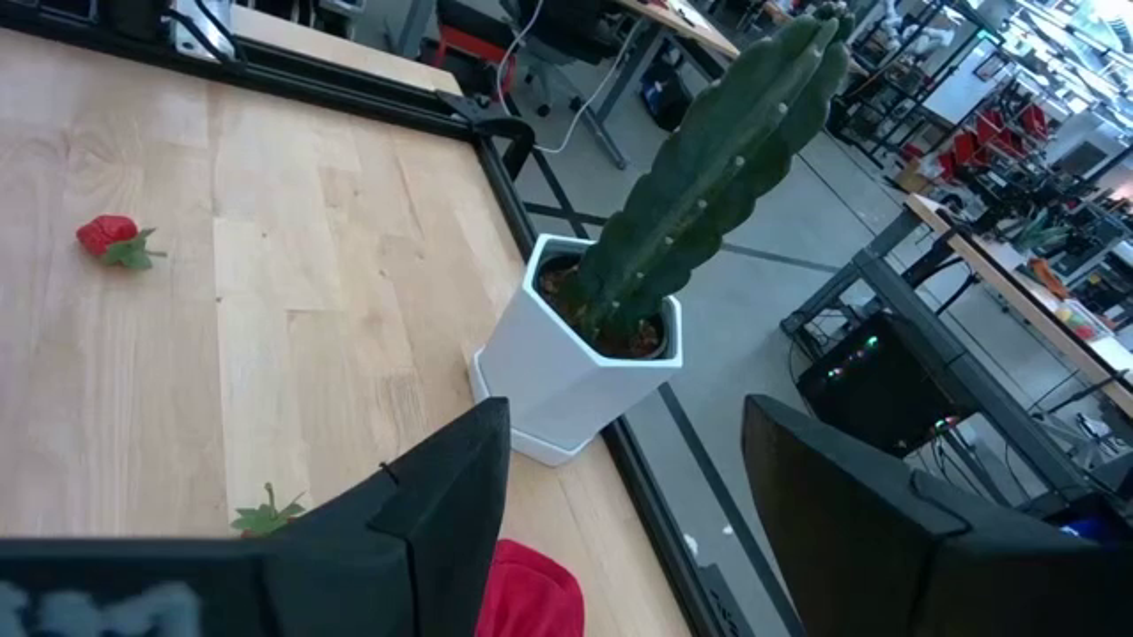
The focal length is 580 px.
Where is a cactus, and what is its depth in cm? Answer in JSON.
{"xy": [756, 114], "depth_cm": 31.4}
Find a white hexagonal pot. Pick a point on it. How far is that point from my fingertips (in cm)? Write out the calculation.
Where the fingertips would meet: pixel (624, 420), depth ≈ 10.9 cm
White hexagonal pot: pixel (572, 388), depth ≈ 39.6 cm
Forward = object depth - fingertip depth = 39.6 - 10.9 = 28.7 cm
Right of the fingertips ≈ -0.8 cm
Down from the fingertips ≈ 2.7 cm
Distance = √(forward² + right² + down²) = √(28.7² + (-0.8)² + 2.7²) = 28.8 cm
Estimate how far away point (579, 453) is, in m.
0.496
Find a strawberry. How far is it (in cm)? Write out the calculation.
Location: (112, 237)
Opposite edges: (120, 216), (120, 264)
Size in the image = 264 - 216 = 48 px
Actual size ≈ 3.3 cm
Depth = focal length · actual size / size in the image = 580 · 3.3 / 48 = 39.9 cm
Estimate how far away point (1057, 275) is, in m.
2.369
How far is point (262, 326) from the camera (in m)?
0.425
